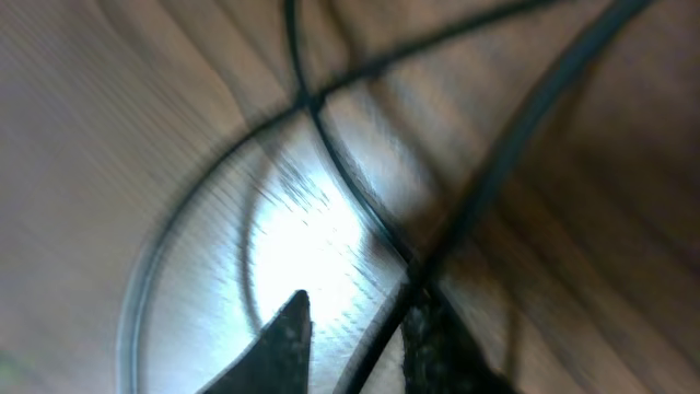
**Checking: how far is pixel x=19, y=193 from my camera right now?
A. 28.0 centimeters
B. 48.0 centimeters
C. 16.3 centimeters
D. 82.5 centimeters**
C

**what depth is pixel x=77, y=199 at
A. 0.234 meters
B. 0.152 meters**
B

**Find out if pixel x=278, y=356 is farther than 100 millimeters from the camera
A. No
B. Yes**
A

